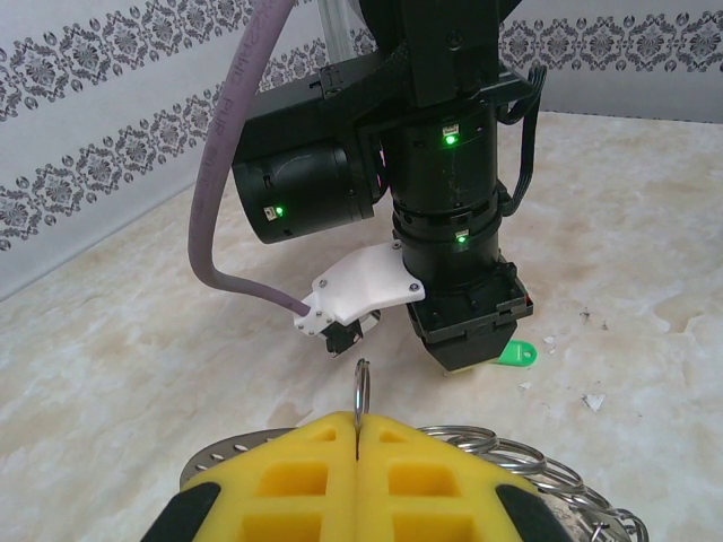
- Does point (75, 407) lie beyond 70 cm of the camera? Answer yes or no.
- no
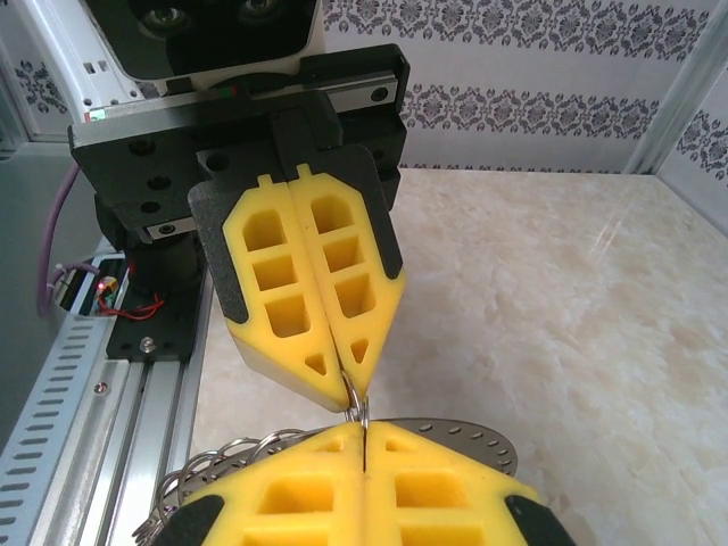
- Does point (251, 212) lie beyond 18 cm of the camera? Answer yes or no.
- no
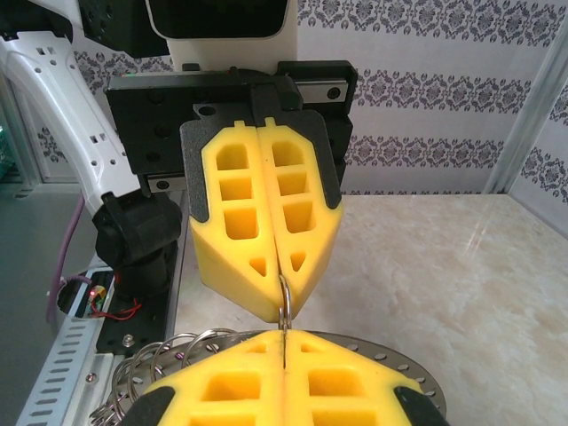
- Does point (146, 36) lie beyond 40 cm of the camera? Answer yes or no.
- no
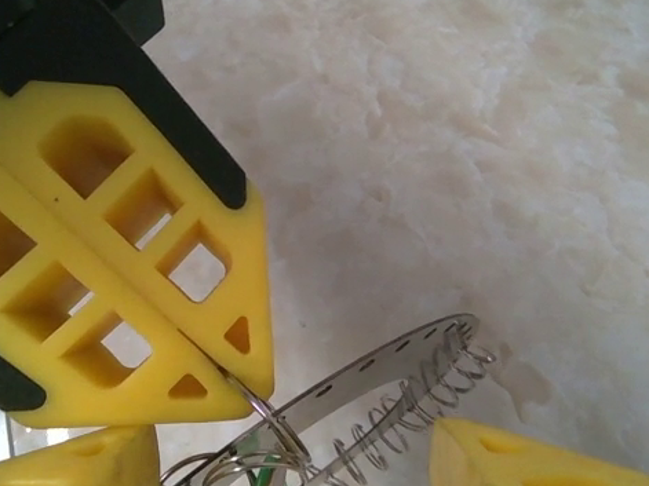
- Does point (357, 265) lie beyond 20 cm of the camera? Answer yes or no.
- yes
